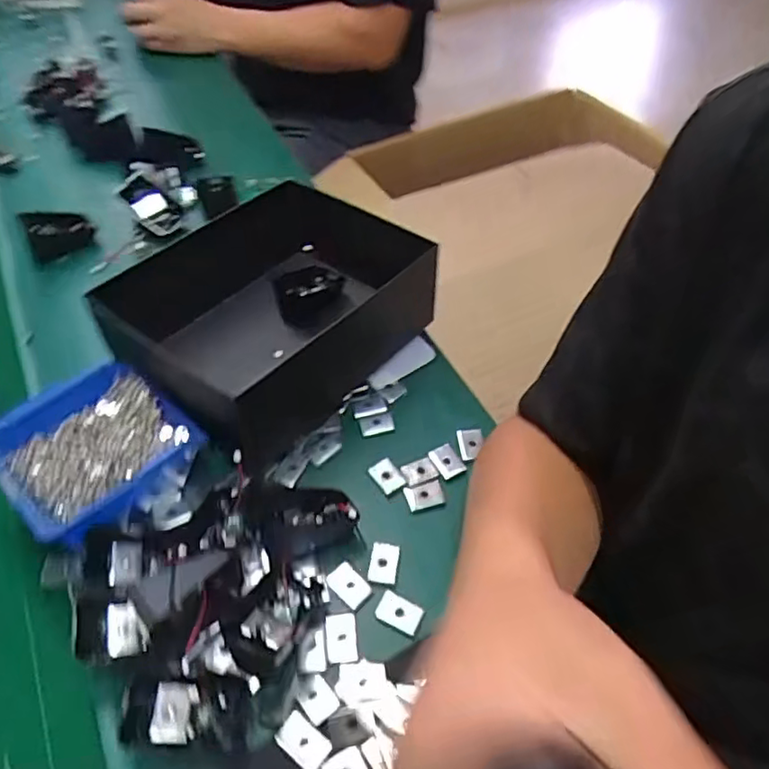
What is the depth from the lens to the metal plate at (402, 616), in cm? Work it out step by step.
Opposite edges: (378, 602), (420, 624)
Actual size across the view ≈ 3.2 cm
Apparent size = √((420 - 378)² + (624 - 602)²) = 47 px
Focal length ≈ 620 px
Distance = focal length · actual size / apparent size = 620 · 3.2 / 47 = 42.2 cm
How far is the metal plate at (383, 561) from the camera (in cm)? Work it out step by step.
Opposite edges: (387, 543), (380, 584)
Actual size across the view ≈ 3.0 cm
Apparent size = √((387 - 380)² + (584 - 543)²) = 42 px
Distance = focal length · actual size / apparent size = 620 · 3.0 / 42 = 44.3 cm
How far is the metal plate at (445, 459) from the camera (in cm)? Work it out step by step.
Opposite edges: (437, 447), (457, 476)
Actual size across the view ≈ 2.8 cm
Apparent size = √((457 - 437)² + (476 - 447)²) = 35 px
Distance = focal length · actual size / apparent size = 620 · 2.8 / 35 = 49.6 cm
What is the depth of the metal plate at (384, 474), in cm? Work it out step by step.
Opposite edges: (377, 462), (396, 491)
Actual size across the view ≈ 2.8 cm
Apparent size = √((396 - 377)² + (491 - 462)²) = 35 px
Distance = focal length · actual size / apparent size = 620 · 2.8 / 35 = 49.6 cm
